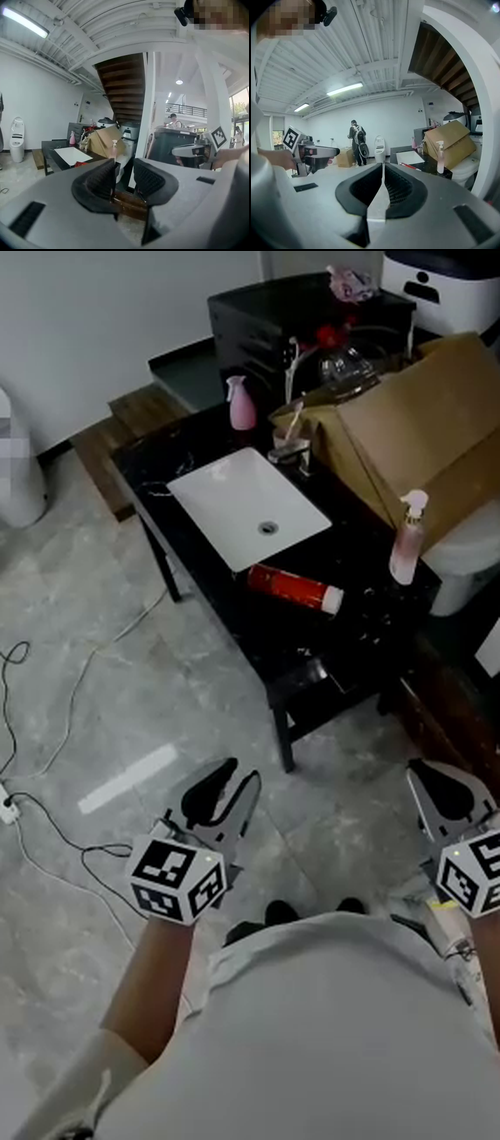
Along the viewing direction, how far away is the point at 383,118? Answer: 3.02 metres
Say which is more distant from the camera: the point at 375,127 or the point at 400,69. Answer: The point at 375,127
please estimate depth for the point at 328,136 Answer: 3.43 metres
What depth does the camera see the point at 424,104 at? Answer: 2.79 metres
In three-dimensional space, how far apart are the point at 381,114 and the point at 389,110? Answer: 0.35 metres
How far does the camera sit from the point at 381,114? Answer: 3.05 metres
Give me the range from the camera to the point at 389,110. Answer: 3.01 metres
